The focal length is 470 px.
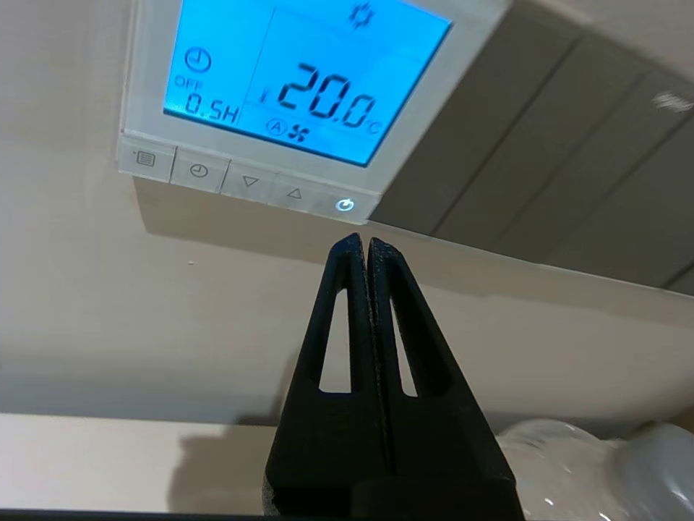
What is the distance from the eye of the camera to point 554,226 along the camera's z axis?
198mm

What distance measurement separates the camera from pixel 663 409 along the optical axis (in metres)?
0.443

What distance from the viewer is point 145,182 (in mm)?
172

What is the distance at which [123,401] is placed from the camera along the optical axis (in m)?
0.302

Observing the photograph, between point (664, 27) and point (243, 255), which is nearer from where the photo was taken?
point (664, 27)

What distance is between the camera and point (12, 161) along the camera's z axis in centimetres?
15.7

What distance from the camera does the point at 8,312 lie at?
219mm

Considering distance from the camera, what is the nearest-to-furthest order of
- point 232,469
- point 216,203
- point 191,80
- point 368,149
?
1. point 191,80
2. point 368,149
3. point 216,203
4. point 232,469

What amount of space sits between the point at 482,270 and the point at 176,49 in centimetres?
17.4

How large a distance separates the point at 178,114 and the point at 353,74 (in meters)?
0.052

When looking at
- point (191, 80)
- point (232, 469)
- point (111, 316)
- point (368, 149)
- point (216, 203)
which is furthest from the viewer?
point (232, 469)

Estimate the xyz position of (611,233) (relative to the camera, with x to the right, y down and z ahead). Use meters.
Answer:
(0.114, -0.012, 0.207)

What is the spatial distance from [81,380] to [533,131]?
27.6cm

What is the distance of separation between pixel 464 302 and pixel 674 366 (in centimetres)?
22.4

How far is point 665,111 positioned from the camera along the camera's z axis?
0.533ft

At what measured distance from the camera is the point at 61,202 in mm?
174

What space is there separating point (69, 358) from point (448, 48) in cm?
25.0

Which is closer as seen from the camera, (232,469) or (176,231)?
(176,231)

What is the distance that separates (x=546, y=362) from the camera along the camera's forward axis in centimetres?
33.6

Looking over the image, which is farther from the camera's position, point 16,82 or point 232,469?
point 232,469

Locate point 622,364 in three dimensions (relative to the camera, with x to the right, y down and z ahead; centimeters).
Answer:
(20.3, 7.7, 35.3)

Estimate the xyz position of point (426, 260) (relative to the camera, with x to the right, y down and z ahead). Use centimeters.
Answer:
(3.8, 0.0, 22.9)

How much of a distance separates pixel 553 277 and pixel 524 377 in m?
0.127
